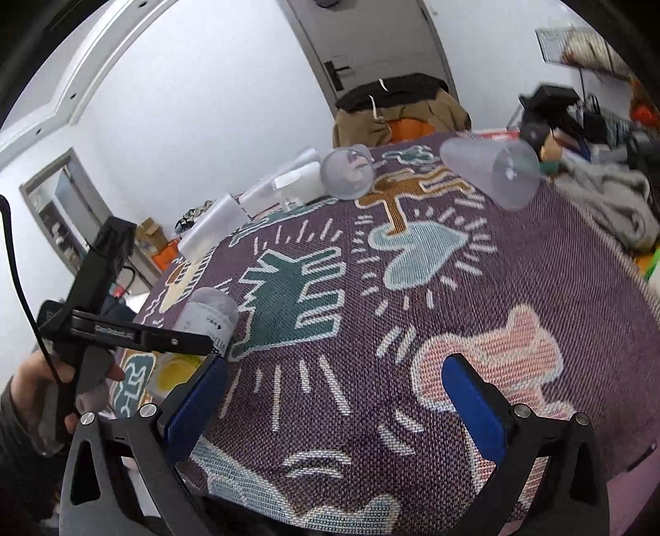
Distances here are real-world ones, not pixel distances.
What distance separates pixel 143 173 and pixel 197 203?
69.4 centimetres

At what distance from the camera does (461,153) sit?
0.273 metres

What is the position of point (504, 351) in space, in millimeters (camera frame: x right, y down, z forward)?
(119, 47, 145)

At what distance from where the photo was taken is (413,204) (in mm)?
313

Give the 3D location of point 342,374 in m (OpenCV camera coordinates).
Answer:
(0.007, 0.070, 0.187)

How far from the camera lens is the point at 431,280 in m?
0.216

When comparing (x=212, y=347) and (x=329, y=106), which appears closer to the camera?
(x=212, y=347)

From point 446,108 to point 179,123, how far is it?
189.5 cm

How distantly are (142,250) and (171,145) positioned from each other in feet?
4.116

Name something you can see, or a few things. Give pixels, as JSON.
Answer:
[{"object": "grey cloth", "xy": [614, 202]}]

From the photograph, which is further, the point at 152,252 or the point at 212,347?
the point at 152,252

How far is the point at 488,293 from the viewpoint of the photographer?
0.181 meters

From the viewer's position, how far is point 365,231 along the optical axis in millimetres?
310

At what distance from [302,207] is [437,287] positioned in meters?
0.301

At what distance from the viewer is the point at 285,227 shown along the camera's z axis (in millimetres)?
402

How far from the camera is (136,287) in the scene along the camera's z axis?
2541 mm

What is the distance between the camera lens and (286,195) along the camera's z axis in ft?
1.338

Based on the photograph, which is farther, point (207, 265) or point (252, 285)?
point (207, 265)
